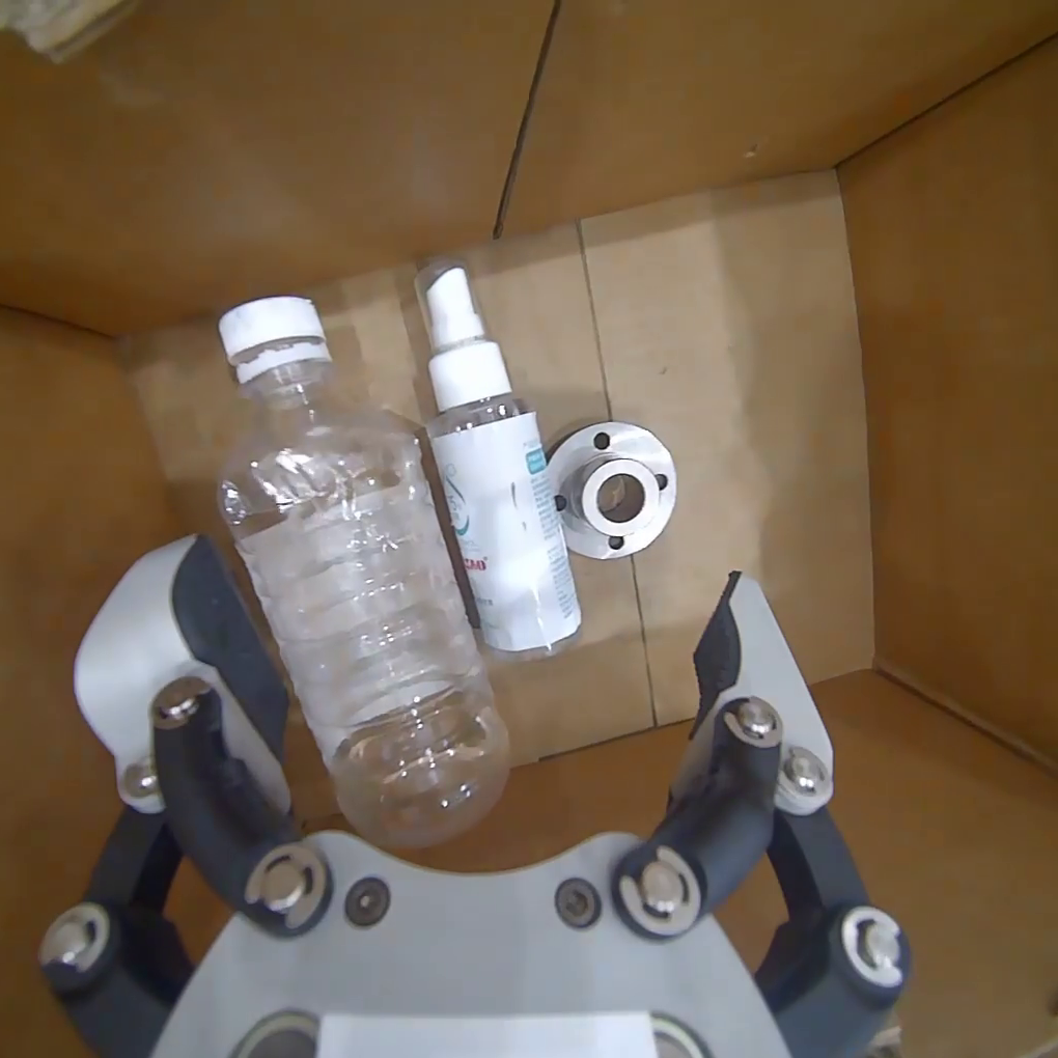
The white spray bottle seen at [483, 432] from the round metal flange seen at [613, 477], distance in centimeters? 6.5 cm
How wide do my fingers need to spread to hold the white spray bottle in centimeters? 3.6 cm
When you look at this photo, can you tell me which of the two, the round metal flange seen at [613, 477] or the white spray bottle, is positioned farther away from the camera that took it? The round metal flange
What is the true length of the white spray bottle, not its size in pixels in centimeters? 14.2 cm
